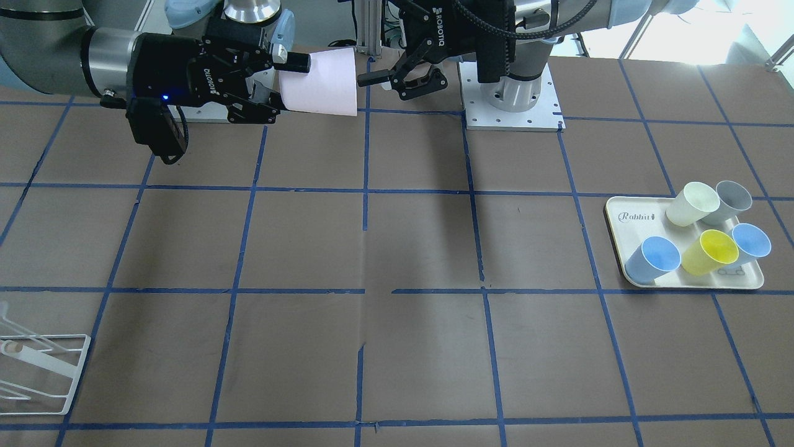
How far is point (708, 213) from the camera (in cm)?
91.9
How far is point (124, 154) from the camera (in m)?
0.99
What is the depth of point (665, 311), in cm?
86.2
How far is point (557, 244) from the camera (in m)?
0.93
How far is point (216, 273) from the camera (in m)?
0.86
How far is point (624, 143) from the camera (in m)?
1.08
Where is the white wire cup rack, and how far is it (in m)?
(38, 374), 0.744 m
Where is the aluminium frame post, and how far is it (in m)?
(369, 12), 1.087 m
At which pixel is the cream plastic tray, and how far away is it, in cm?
(633, 220), 96.1 cm
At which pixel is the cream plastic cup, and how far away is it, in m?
(696, 200), 0.939 m
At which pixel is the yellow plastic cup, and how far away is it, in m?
(714, 249), 0.882 m
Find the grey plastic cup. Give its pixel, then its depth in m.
(734, 200), 0.937 m
